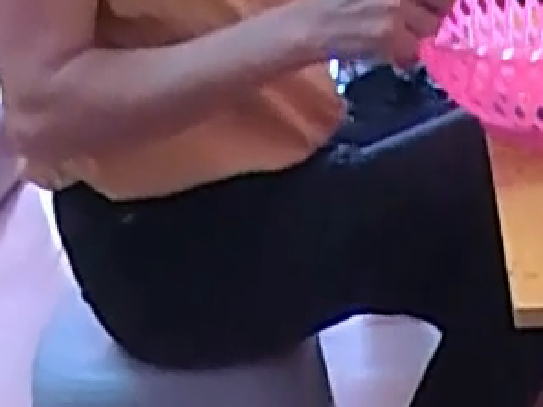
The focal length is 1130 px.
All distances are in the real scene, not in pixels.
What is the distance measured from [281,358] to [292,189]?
0.539ft

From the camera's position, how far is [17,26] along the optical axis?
2.786 feet

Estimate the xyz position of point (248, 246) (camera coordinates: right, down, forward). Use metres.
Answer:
(-0.019, 0.038, 1.008)

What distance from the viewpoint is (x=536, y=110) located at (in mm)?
859

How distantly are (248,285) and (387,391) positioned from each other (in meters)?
0.64

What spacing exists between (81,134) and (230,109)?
0.12m

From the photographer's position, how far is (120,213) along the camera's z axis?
3.275ft

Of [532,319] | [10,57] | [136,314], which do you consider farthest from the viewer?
[136,314]

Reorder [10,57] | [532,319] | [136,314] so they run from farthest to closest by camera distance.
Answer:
[136,314], [10,57], [532,319]

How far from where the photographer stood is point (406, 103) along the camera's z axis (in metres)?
1.45

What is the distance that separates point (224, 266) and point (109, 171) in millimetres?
159

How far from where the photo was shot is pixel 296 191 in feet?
3.32

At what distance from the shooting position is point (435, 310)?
108.2 centimetres

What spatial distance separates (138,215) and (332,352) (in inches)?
25.90

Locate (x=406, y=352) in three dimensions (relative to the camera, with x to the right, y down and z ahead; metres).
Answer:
(0.185, 0.205, 1.557)

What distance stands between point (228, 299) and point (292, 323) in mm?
67

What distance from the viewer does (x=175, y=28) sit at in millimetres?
903

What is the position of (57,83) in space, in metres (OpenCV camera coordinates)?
(-0.159, -0.091, 0.867)

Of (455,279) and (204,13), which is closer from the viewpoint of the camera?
(204,13)

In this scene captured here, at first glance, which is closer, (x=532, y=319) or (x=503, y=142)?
(x=532, y=319)

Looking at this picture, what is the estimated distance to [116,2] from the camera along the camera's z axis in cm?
90.1

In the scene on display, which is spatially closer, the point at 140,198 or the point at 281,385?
the point at 140,198

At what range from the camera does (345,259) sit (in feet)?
3.47
